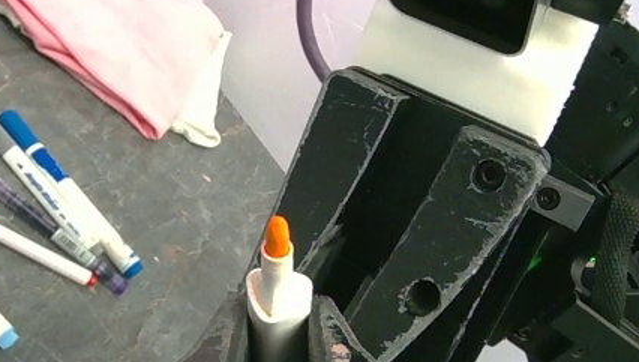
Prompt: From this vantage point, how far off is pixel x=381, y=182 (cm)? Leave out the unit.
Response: 17.6

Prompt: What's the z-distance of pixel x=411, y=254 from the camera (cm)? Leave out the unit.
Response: 15.5

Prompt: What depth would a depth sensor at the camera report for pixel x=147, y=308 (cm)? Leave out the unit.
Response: 43.1

